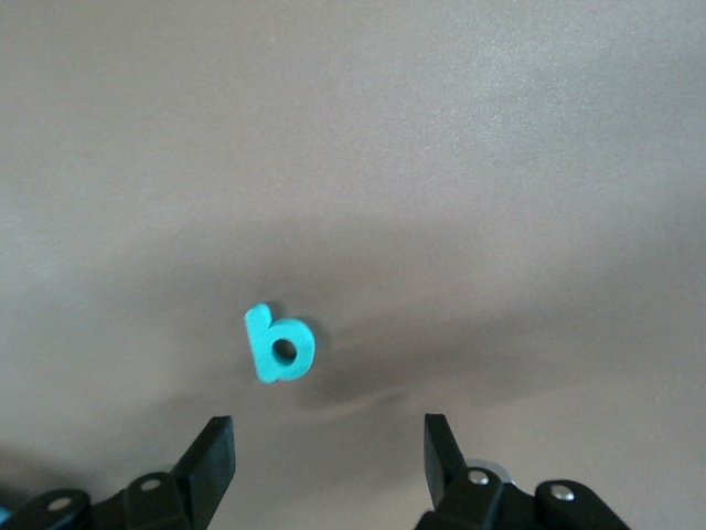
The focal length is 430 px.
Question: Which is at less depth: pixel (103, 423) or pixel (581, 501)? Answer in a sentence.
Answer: Between pixel (103, 423) and pixel (581, 501), the one more in the foreground is pixel (581, 501).

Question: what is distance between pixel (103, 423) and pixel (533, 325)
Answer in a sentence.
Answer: The direct distance between pixel (103, 423) and pixel (533, 325) works out to 0.193m.

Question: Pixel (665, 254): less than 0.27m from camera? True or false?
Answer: true

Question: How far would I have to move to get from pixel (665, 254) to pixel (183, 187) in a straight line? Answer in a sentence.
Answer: Taking depth into account, pixel (665, 254) and pixel (183, 187) are 0.194m apart.

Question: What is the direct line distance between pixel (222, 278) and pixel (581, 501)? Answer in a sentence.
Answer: Taking depth into account, pixel (222, 278) and pixel (581, 501) are 0.142m apart.

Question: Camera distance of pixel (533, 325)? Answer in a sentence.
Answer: Pixel (533, 325) appears at a camera distance of 0.176m.

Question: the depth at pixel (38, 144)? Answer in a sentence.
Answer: The image puts pixel (38, 144) at a depth of 0.168m.

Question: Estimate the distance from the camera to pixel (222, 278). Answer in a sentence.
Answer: The camera sees pixel (222, 278) at a depth of 0.176m.

